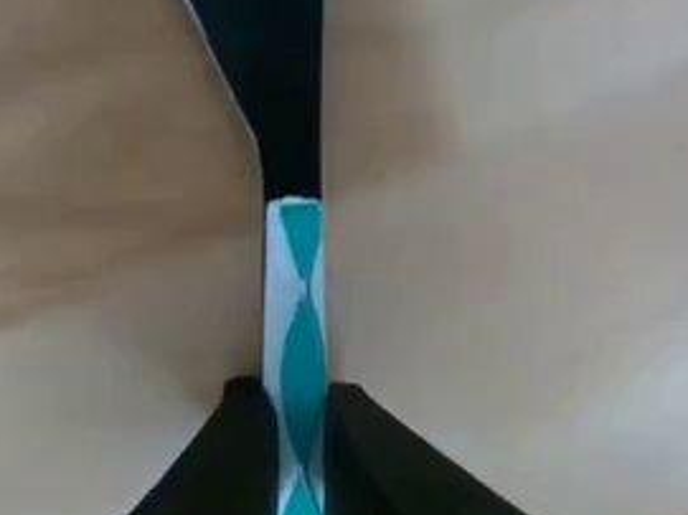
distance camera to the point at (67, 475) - 98 mm
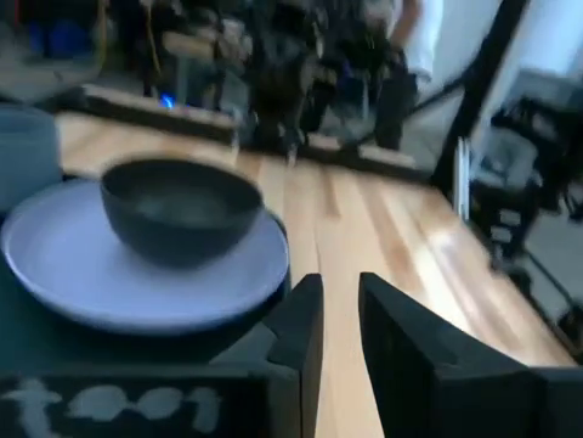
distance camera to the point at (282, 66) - 536 mm
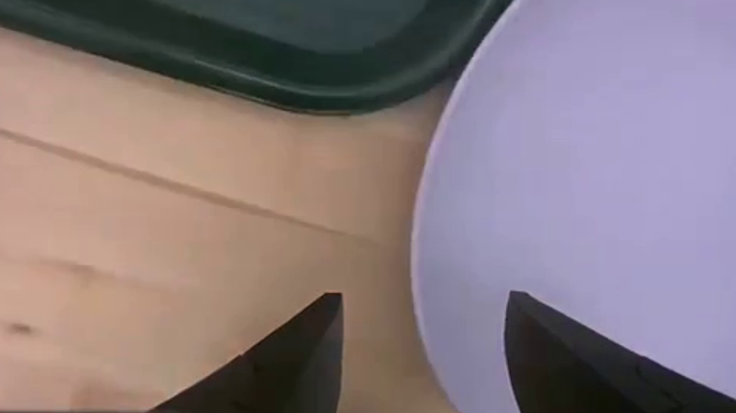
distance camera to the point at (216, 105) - 182 mm
